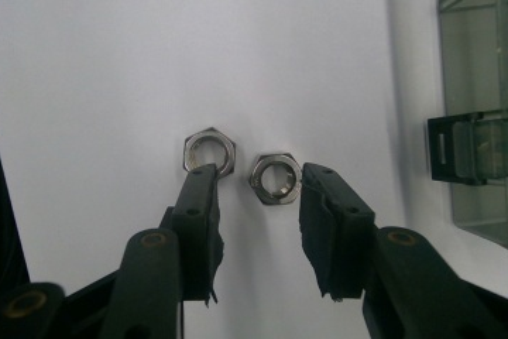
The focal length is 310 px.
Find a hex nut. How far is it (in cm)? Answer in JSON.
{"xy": [282, 197], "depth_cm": 12.6}
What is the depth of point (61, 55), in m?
0.13
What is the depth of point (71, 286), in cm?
13.8
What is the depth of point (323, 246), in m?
0.08
